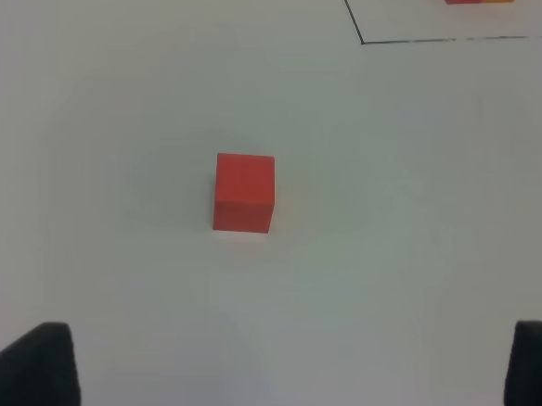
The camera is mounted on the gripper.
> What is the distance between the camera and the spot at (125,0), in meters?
The spot at (125,0) lies at roughly 0.527 m from the camera.
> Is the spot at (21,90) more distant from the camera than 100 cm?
No.
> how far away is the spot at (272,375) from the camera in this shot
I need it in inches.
The camera is separated from the spot at (272,375) by 13.7 in.
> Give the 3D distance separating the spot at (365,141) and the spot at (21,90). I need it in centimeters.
The direct distance between the spot at (365,141) and the spot at (21,90) works out to 27.7 cm.
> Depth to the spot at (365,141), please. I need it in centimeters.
The spot at (365,141) appears at a camera distance of 46.6 cm.
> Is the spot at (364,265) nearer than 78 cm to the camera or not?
Yes.
